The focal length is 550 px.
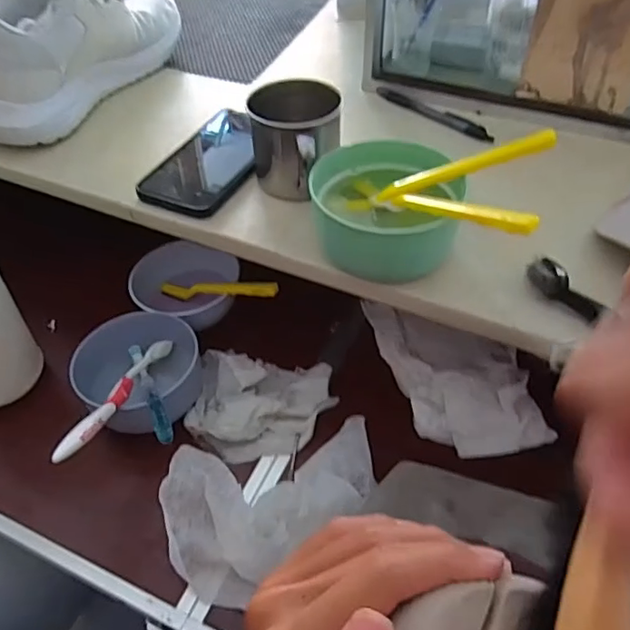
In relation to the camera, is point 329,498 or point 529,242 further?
point 529,242

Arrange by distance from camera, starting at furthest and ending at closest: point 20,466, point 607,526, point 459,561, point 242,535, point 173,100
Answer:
point 173,100, point 20,466, point 242,535, point 459,561, point 607,526

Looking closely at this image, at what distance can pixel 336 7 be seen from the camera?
2.436 feet

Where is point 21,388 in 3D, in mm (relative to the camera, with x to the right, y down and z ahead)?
(-277, 70, 524)

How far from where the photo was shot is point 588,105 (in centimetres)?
51.4

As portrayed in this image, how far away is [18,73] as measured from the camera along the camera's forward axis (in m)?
0.493

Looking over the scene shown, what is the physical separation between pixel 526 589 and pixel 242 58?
627 mm

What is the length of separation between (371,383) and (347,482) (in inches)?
4.47

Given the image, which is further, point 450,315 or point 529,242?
point 529,242

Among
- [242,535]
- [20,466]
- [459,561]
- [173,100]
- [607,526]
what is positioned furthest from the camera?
[173,100]

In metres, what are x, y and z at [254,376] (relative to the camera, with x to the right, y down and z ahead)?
(-0.056, 0.057, 0.517)

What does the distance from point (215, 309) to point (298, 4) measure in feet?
1.536

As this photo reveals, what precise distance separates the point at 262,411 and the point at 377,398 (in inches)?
4.26

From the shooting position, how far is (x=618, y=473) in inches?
7.06

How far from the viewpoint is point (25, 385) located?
526mm

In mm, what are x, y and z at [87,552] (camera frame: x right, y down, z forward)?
(-181, 189, 441)

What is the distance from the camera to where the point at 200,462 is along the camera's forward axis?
42.5cm

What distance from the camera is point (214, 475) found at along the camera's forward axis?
1.367ft

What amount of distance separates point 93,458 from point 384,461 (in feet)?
0.842

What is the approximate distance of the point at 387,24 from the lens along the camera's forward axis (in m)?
0.571

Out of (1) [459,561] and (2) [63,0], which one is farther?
(2) [63,0]

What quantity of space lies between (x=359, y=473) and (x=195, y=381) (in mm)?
177

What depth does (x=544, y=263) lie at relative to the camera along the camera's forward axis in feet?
1.286
